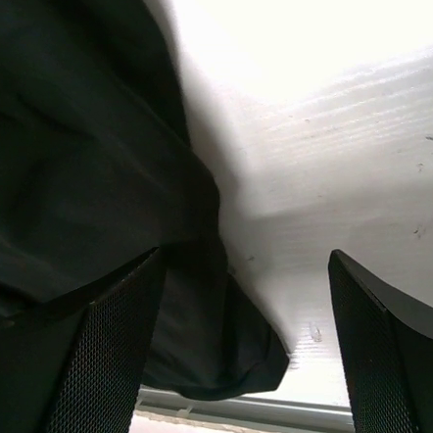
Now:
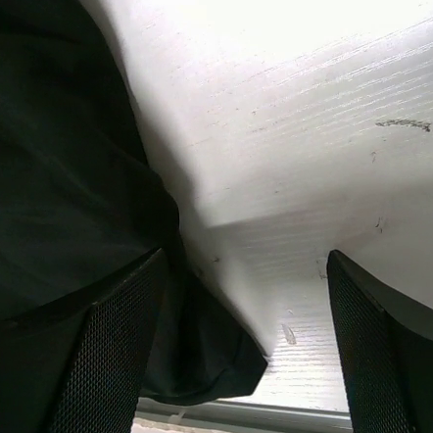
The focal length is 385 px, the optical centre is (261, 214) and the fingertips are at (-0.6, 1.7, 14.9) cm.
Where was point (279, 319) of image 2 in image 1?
[306, 317]
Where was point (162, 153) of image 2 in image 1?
[211, 152]
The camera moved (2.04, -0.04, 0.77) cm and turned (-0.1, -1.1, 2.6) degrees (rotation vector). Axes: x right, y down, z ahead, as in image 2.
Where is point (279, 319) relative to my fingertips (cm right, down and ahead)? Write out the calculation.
In image 1: (306, 317)
Lens distortion: small
Without the rotation = (306, 317) rotated by (0.1, 1.1, -2.6) degrees = (318, 314)
Shift in x = 318 − 279 = 39 px
Pixels from centre = 318 − 261 = 57 px
Depth = (focal length × move right − pixels from centre × move ahead) / shift = (385 × 2.04 − 57 × 0.77) / 39 = (785.4 − 43.89) / 39 = 741.51 / 39 = 19.0 cm
Right of the camera = (x − centre x) × depth / focal length = (279 − 261) × 19.0 / 385 = 0.9 cm
Down from the camera = (y − centre y) × depth / focal length = (319 − 214) × 19.0 / 385 = 5.2 cm
Offset = (right, down, depth) − fingertips = (0.9, 5.2, 19.0) − (-0.6, 1.7, 14.9) = (1.5, 3.5, 4.1) cm
If I closed now, would that point be between the fingertips? no
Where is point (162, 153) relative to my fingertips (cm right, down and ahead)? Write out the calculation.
In image 1: (211, 152)
Lens distortion: small
Without the rotation = (211, 152) rotated by (0.1, 1.1, -2.6) degrees = (216, 154)
Shift in x = 216 − 162 = 54 px
Pixels from centre = 216 − 261 = -45 px
Depth = (focal length × move right − pixels from centre × move ahead) / shift = (385 × 2.04 − (-45) × 0.77) / 54 = (785.4 − (-34.65)) / 54 = 820.05 / 54 = 15.2 cm
Right of the camera = (x − centre x) × depth / focal length = (162 − 261) × 15.2 / 385 = -3.9 cm
Down from the camera = (y − centre y) × depth / focal length = (153 − 214) × 15.2 / 385 = -2.4 cm
Offset = (right, down, depth) − fingertips = (-3.9, -2.4, 15.2) − (-0.6, 1.7, 14.9) = (-3.3, -4.1, 0.3) cm
If I closed now, would that point be between the fingertips? no
